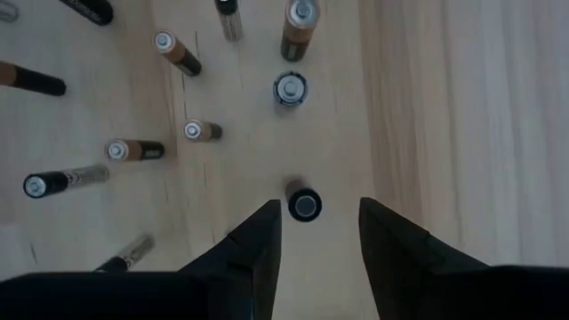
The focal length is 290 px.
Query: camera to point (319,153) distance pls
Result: 0.165 meters
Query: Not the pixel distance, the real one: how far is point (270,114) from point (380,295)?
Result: 0.109 meters
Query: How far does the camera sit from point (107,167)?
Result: 0.159 meters
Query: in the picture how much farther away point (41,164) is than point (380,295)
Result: 0.074 meters
